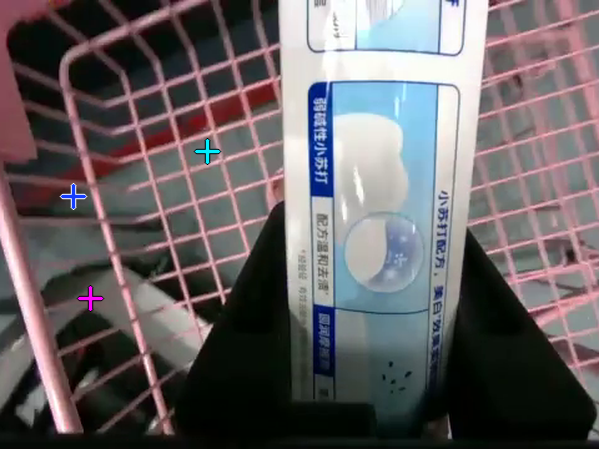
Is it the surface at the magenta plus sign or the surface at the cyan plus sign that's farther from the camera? The surface at the cyan plus sign is the more distant one.
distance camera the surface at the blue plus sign I'd say 97.1 cm.
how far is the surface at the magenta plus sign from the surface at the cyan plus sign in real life Somewhere around 38.5 cm.
